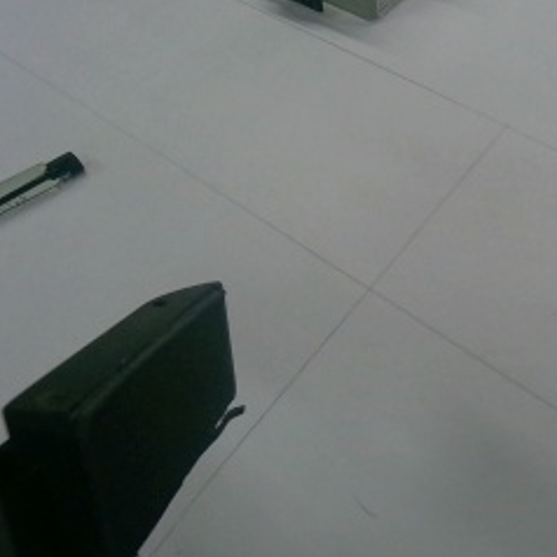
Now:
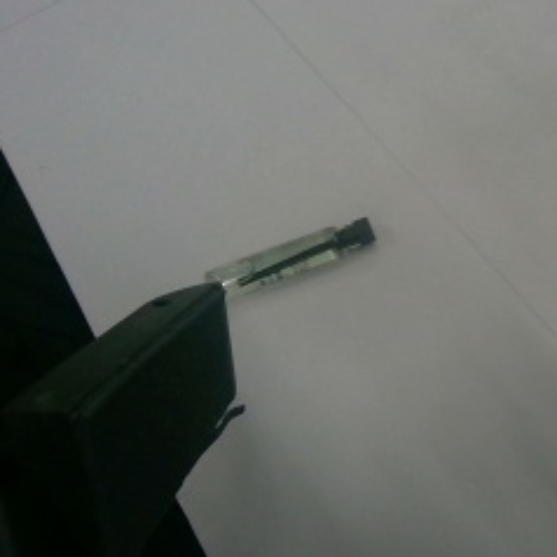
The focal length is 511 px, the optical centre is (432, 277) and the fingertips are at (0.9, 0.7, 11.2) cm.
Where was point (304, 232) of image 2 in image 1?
[18, 171]
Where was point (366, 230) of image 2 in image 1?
[72, 161]
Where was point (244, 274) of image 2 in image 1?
out of view
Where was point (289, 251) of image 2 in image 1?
[6, 187]
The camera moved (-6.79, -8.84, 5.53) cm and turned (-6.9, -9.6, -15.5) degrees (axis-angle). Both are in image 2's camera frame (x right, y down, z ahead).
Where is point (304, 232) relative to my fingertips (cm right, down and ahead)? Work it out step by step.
Same point in image 1: (18, 171)
Lens distortion: small
With the camera's turn undone = (18, 171) rotated by (6.9, 9.6, 15.5) degrees = (176, 30)
Parallax in y = 30 - 232 = -202 px
Pixels from centre = 30 - 277 = -247 px
Depth = (focal length · move down - pixels from centre · move ahead) / parallax = (511 · (-8.84) - (-247) · 5.53) / (-202) = (-4517.24 - (-1365.91)) / (-202) = -3151.33 / (-202) = 15.6 cm
Right of the camera = (x - centre x) · depth / focal length = (304 - 432) · 15.6 / 511 = -3.9 cm
Down from the camera = (y - centre y) · depth / focal length = (232 - 277) · 15.6 / 511 = -1.4 cm
From the fingertips = (right, down, depth) - fingertips = (-3.9, -1.4, 15.6) - (0.9, 0.7, 11.2) = (-4.8, -2.1, 4.4) cm
Between the fingers? no
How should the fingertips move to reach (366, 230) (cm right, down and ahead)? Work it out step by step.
Same point in image 1: (72, 161)
Lens distortion: small
With the camera's turn undone = (72, 161) rotated by (6.9, 9.6, 15.5) degrees = (223, 31)
Parallax in y = 31 - 230 = -199 px
Pixels from centre = 31 - 277 = -246 px
Depth = (focal length · move down - pixels from centre · move ahead) / parallax = (511 · (-8.84) - (-246) · 5.53) / (-199) = (-4517.24 - (-1360.38)) / (-199) = -3156.86 / (-199) = 15.9 cm
Right of the camera = (x - centre x) · depth / focal length = (366 - 432) · 15.9 / 511 = -2.1 cm
Down from the camera = (y - centre y) · depth / focal length = (230 - 277) · 15.9 / 511 = -1.5 cm
From the fingertips = (right, down, depth) - fingertips = (-2.1, -1.5, 15.9) - (0.9, 0.7, 11.2) = (-3.0, -2.2, 4.7) cm
Between the fingers? no
